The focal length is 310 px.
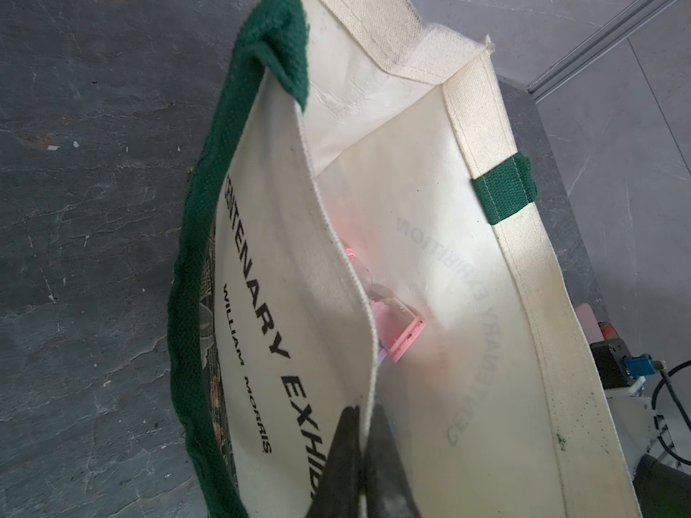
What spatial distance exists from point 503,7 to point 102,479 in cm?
76.6

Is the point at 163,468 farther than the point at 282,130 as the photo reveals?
Yes

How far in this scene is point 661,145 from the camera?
564 millimetres

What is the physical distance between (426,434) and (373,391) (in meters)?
0.189

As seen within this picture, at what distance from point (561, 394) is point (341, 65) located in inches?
8.60

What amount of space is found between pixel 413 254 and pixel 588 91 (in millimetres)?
701

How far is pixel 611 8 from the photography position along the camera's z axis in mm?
539

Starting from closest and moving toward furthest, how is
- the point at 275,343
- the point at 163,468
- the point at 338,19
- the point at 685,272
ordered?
the point at 275,343, the point at 338,19, the point at 163,468, the point at 685,272

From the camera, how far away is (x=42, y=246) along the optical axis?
0.790 feet

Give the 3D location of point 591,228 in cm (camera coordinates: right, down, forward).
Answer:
(55.6, -6.5, 67.0)

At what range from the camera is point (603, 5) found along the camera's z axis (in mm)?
530

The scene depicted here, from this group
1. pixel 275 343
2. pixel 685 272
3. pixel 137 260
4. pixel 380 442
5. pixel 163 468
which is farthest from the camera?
pixel 685 272

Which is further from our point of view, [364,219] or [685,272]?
[685,272]

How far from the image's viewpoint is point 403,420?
0.827 feet

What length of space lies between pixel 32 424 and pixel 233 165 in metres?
0.230

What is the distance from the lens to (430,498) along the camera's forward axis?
8.46 inches

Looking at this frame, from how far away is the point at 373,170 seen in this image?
240mm

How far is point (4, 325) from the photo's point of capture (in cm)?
22.2

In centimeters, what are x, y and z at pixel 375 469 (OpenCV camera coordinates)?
(0.7, 4.4, 7.0)

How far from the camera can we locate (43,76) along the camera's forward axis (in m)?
0.268

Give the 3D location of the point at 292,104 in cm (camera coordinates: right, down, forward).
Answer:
(-1.4, -3.8, 8.2)

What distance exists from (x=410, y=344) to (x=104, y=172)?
0.953 ft

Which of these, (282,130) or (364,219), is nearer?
(282,130)
